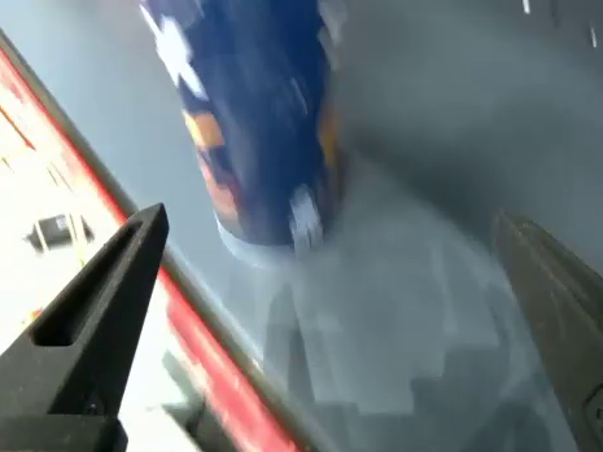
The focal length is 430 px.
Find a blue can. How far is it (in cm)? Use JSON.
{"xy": [240, 45], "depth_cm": 11.6}
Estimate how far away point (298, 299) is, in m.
0.227
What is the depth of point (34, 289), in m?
1.144
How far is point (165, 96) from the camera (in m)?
0.310
